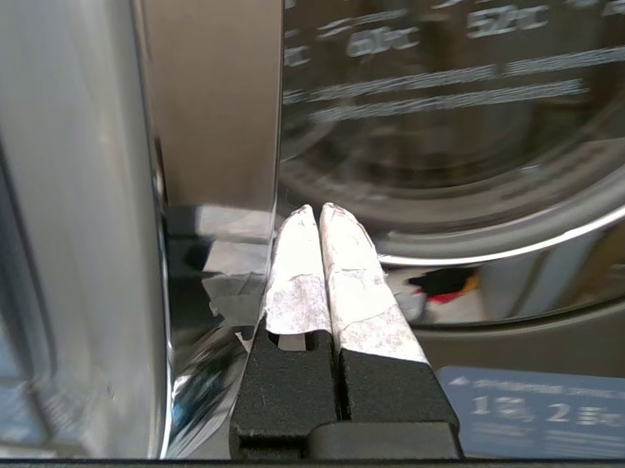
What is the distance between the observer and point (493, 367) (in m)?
0.35

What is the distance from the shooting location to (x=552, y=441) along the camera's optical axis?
14.34 inches

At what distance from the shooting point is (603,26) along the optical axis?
10.36 inches

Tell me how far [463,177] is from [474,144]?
2.4 cm

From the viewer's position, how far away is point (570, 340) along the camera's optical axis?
330 millimetres

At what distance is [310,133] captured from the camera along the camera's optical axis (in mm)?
320

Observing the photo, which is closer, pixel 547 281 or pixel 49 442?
pixel 547 281

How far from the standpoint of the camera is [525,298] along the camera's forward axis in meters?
0.32

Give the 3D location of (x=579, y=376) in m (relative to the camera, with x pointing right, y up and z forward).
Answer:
(0.205, -0.110, 0.339)

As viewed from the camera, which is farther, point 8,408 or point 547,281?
point 8,408

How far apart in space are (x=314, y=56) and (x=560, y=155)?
0.586 ft

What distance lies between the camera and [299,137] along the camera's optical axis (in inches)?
12.65

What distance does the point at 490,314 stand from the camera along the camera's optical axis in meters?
0.33

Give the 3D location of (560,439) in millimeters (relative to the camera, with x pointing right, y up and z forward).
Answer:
(204, -170, 362)

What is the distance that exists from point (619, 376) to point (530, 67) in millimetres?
239

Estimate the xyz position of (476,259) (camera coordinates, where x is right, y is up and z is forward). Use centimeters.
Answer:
(11.8, -1.8, 31.8)

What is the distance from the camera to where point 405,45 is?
28.7cm

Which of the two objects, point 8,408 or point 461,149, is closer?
point 461,149

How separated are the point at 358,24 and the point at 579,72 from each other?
0.14m

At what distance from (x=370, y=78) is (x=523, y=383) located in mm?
267

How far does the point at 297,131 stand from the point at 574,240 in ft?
0.68
